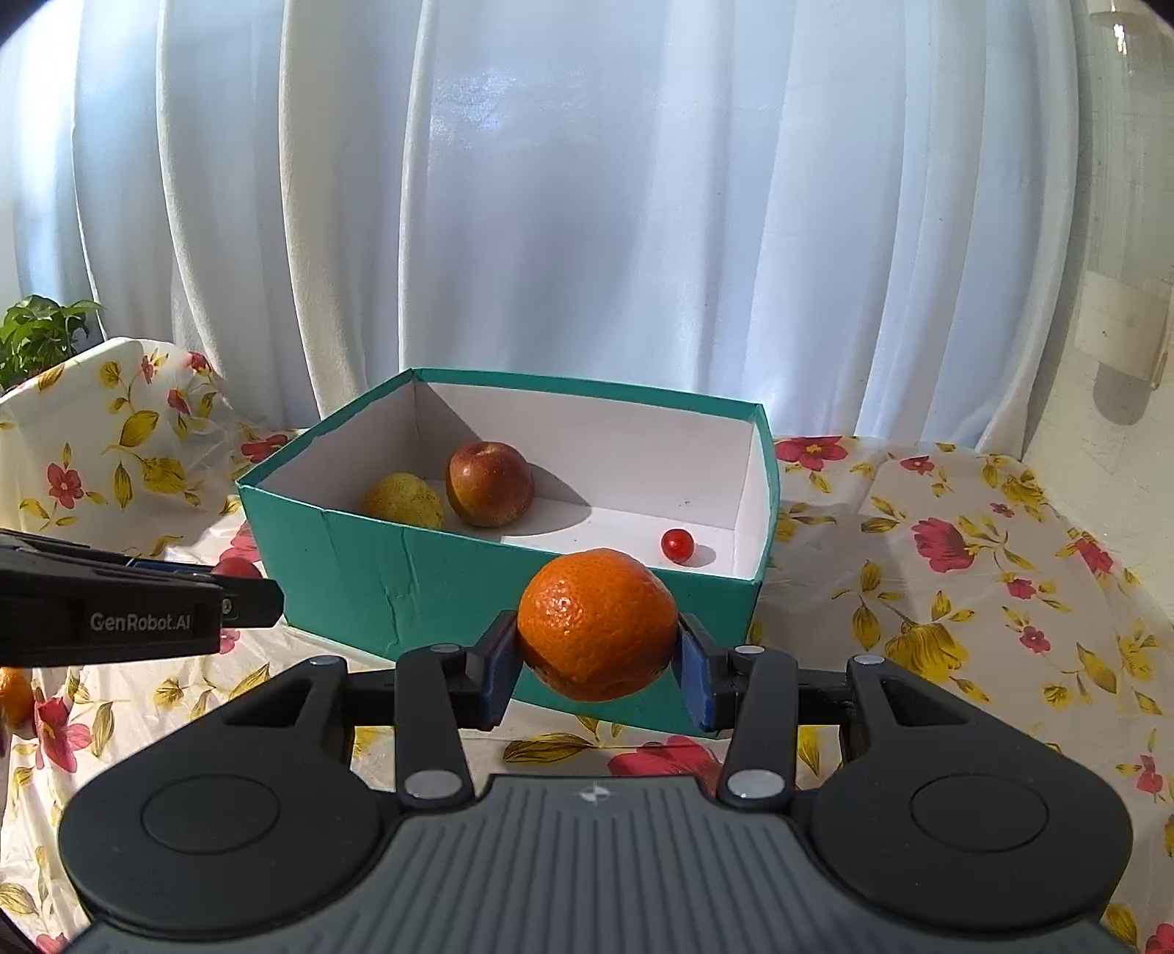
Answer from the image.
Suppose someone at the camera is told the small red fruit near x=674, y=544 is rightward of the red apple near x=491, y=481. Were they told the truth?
Yes.

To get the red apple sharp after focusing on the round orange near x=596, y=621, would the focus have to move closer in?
No.

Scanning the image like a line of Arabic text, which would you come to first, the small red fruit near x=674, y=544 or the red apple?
The small red fruit.

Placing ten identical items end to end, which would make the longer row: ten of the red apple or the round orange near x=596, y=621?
The red apple.

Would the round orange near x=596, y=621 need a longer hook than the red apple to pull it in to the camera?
No.

